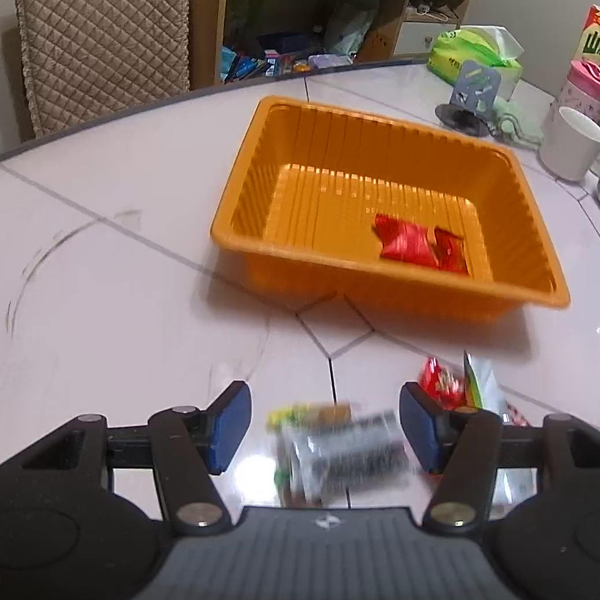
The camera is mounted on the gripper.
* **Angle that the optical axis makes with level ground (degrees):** 54 deg
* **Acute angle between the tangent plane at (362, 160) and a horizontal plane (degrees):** 76 deg
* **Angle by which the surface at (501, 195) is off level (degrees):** 78 deg
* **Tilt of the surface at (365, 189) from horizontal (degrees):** 2 deg
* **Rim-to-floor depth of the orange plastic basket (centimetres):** 6.7 centimetres
